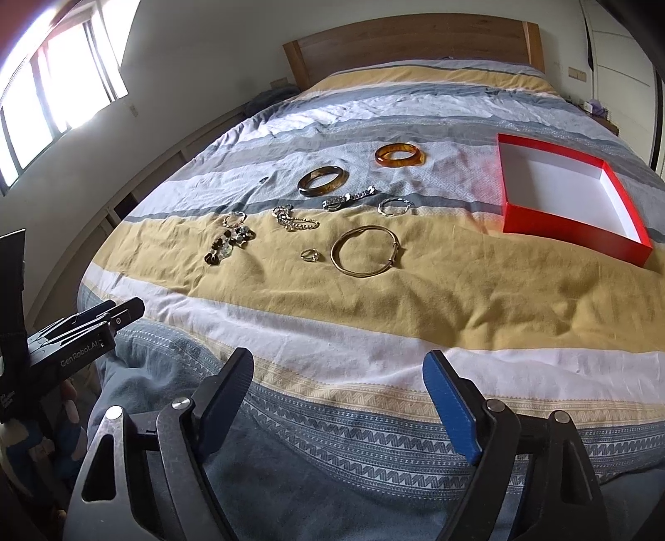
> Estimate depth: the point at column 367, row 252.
25.2 cm.
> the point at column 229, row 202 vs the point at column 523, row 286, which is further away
The point at column 229, row 202.
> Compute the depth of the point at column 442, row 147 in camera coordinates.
36.9 cm.
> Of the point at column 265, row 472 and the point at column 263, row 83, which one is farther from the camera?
The point at column 263, row 83.
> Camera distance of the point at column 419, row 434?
13.1 cm.
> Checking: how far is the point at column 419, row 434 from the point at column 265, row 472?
10.7 cm.
